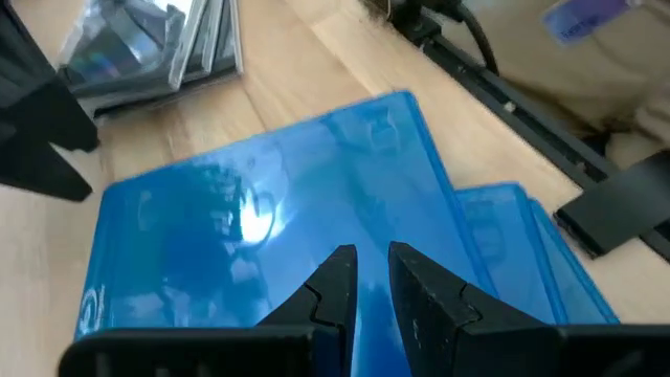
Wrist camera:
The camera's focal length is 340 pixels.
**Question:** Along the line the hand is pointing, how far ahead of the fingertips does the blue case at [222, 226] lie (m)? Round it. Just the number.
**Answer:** 0.04

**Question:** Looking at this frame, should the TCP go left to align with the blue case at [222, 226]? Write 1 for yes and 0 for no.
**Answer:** 1

